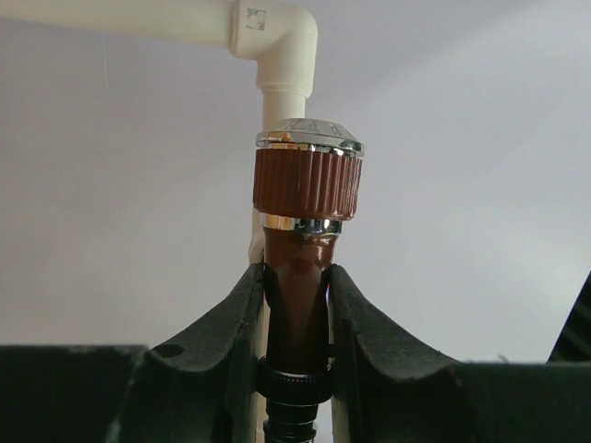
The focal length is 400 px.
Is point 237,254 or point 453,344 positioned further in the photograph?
point 453,344

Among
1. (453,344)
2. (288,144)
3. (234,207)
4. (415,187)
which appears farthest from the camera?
(453,344)

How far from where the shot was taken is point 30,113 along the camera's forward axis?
400mm

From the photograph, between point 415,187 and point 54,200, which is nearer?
point 54,200

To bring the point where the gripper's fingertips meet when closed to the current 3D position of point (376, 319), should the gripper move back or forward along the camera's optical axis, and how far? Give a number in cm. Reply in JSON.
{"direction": "back", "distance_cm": 5.5}

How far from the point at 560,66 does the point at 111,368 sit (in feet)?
2.080

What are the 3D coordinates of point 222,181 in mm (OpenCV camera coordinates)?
(-83, -46, 456)

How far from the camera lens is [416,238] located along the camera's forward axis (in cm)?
55.6

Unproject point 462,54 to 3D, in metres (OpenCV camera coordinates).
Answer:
(0.199, -0.199, 0.472)

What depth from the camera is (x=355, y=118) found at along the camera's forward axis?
0.467m

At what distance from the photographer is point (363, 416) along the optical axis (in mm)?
66

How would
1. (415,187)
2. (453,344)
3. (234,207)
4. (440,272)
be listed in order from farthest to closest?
1. (453,344)
2. (440,272)
3. (415,187)
4. (234,207)

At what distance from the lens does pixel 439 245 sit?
57.0 cm

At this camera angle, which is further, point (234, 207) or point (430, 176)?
point (430, 176)

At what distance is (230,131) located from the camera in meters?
0.434

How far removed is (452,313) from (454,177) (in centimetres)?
22.7

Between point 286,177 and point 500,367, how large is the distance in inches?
3.90

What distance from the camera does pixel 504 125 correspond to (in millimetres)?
523

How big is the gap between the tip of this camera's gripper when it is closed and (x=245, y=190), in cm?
32.7

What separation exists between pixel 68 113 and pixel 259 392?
1.288 ft

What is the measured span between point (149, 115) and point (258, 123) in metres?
0.113

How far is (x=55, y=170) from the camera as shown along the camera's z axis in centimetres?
42.6

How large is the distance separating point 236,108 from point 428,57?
231mm

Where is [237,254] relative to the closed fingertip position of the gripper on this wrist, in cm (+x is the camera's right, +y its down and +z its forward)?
(-7.3, 2.2, 35.1)

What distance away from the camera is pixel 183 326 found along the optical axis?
53.1 cm

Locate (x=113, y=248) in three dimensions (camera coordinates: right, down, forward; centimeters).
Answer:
(-21.4, 3.2, 47.0)

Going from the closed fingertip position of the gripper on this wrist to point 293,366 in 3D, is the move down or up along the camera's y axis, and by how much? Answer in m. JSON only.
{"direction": "down", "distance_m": 0.027}
